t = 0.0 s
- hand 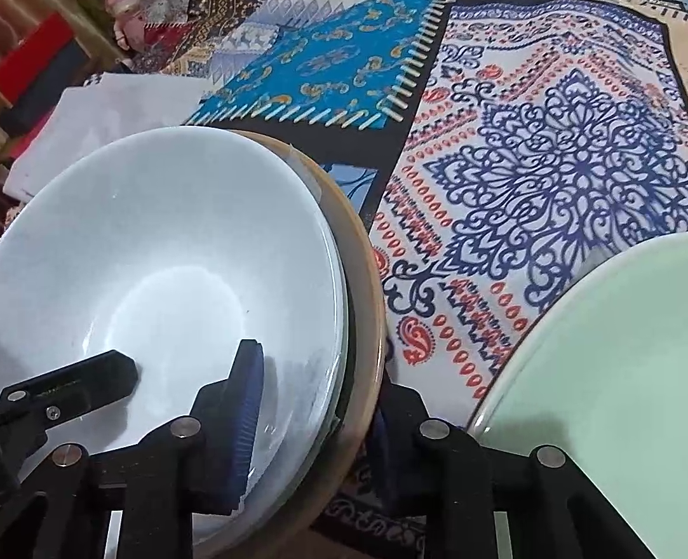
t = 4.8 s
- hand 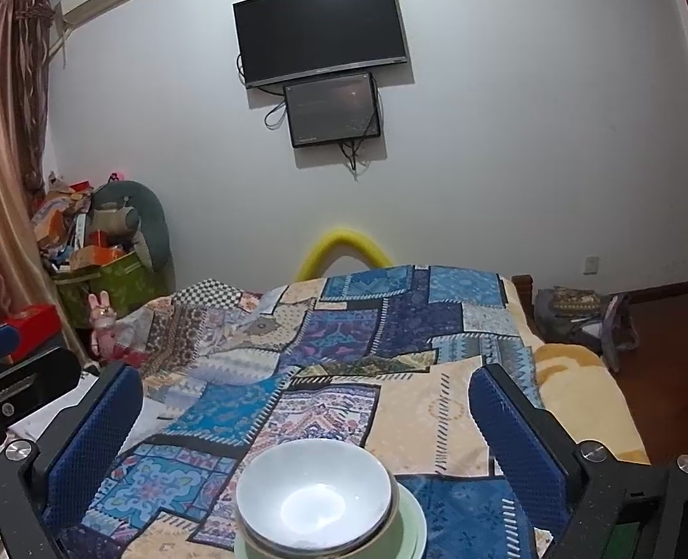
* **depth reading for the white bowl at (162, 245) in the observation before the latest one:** 14.9 cm
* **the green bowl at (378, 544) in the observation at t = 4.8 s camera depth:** 29.1 cm
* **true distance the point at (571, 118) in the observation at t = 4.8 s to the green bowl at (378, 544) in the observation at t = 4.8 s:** 184.7 cm
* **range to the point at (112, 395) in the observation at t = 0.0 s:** 12.3 cm
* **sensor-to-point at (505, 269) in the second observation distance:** 178.1 cm
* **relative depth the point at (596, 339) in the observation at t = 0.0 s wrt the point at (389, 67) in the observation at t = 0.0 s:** -11.7 cm
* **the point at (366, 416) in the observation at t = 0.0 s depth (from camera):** 8.7 cm
